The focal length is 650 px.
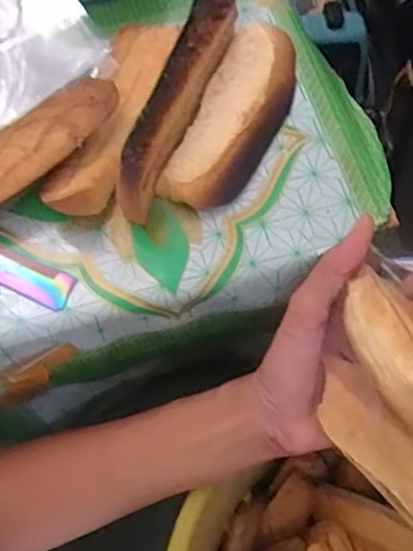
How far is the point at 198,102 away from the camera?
390mm

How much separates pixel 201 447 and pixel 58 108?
0.678 ft

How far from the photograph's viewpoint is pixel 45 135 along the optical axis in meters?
0.369

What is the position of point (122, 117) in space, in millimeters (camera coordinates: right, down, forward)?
(-48, -89, 384)

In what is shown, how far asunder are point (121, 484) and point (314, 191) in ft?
0.662

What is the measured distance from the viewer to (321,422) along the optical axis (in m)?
0.337

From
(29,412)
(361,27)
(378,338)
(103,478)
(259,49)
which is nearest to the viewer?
(378,338)

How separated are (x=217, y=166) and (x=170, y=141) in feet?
0.104

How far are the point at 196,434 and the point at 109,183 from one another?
0.149 metres

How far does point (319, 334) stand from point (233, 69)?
17.1cm

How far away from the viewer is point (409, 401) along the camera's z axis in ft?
0.826

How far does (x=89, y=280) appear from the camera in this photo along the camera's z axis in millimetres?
355

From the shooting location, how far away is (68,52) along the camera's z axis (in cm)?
40.7

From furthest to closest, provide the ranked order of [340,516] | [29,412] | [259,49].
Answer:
[340,516] → [29,412] → [259,49]

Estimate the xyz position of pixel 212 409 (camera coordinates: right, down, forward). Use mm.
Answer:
(3, 76, 358)

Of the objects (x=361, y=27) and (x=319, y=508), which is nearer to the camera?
(x=319, y=508)

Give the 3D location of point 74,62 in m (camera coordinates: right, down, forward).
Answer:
(-0.079, -0.126, 0.404)

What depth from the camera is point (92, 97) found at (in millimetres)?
370

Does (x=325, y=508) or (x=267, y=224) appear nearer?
(x=267, y=224)

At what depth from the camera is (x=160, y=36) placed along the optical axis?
1.358 feet

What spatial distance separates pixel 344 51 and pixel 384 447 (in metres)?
0.422

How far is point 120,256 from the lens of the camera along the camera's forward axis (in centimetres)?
36.1

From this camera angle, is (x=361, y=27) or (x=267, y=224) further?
(x=361, y=27)
